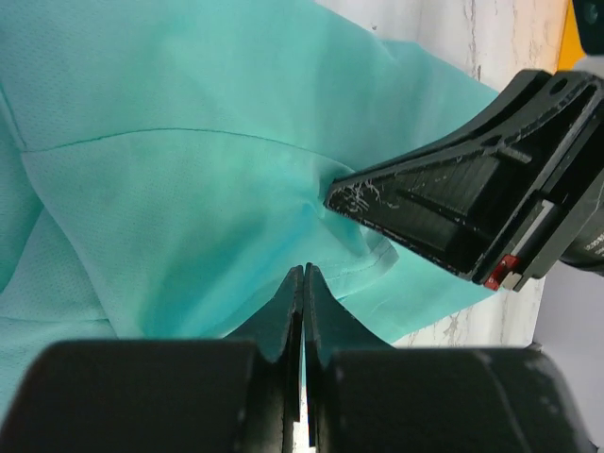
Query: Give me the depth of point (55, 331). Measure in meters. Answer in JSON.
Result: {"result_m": 0.138}
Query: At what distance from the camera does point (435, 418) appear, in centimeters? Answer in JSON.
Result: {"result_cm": 3.0}
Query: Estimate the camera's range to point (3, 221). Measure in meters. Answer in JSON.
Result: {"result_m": 0.126}
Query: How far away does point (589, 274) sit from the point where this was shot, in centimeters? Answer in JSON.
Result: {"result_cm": 67.7}
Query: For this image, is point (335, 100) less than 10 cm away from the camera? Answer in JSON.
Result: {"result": false}
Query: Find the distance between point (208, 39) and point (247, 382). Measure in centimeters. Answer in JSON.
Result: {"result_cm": 15.8}
